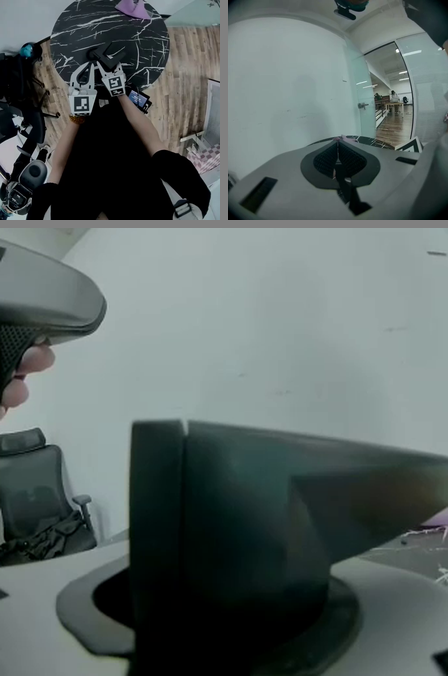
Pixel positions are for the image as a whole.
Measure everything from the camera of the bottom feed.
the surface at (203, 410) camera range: 0.681 meters.
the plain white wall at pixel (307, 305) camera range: 0.490 meters.
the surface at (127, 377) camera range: 0.775 meters.
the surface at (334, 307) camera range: 0.464 meters.
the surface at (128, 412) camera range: 0.810 meters.
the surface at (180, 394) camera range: 0.700 meters.
